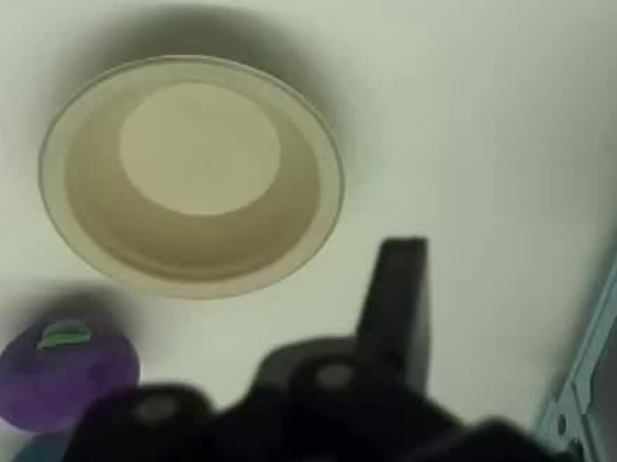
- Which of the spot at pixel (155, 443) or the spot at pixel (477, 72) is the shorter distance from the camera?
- The spot at pixel (155, 443).
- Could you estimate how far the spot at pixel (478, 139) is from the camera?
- ~59.4 cm.
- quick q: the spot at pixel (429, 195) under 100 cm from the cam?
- Yes.
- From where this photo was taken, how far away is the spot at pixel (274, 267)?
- ~60.7 cm.
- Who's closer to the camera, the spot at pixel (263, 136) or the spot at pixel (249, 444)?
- The spot at pixel (249, 444).
